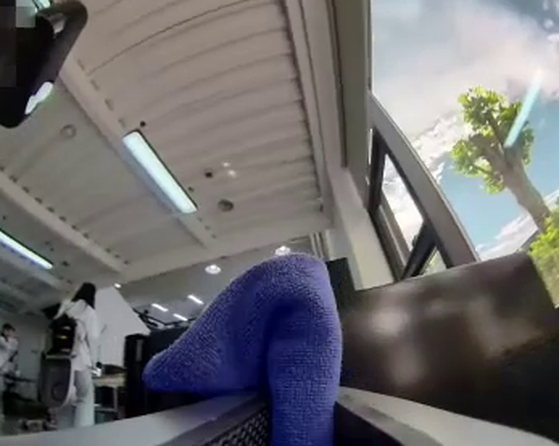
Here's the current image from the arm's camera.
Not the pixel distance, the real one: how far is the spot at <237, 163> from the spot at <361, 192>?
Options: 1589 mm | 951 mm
1589 mm
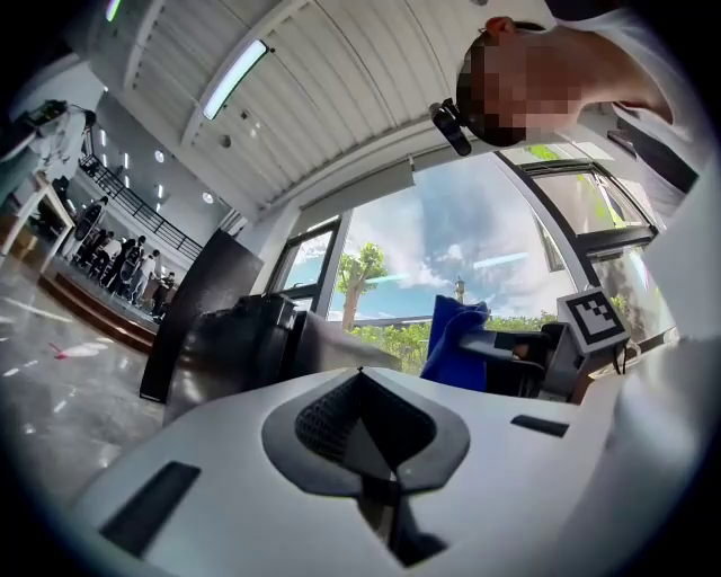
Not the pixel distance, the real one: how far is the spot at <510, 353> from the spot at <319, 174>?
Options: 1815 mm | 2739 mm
2739 mm
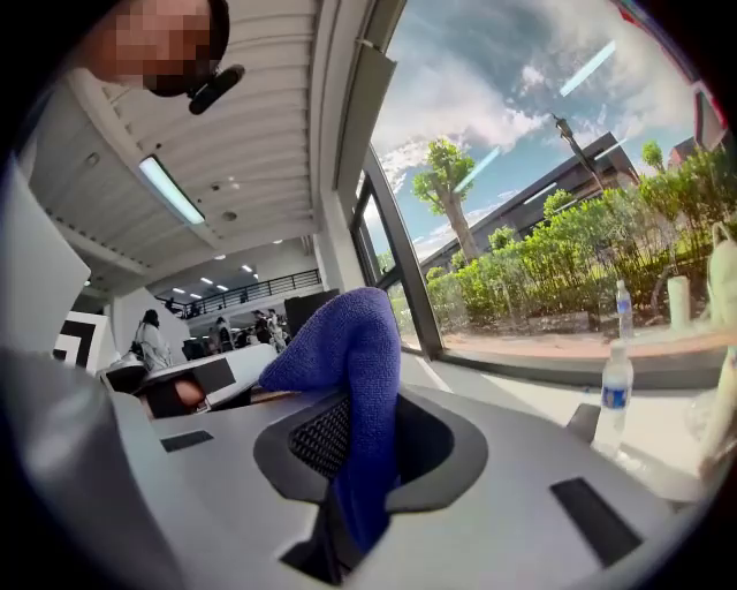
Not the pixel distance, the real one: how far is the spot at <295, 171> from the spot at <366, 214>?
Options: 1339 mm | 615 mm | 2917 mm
1339 mm
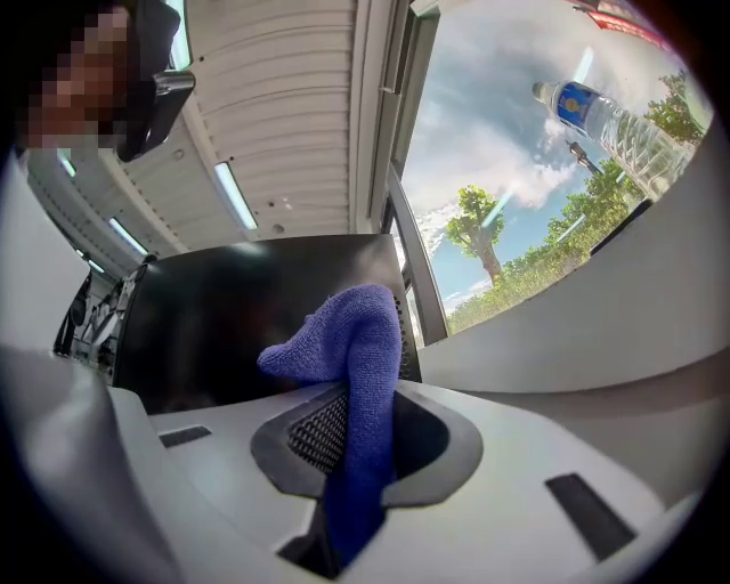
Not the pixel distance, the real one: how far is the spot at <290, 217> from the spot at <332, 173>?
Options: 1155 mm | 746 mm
1155 mm
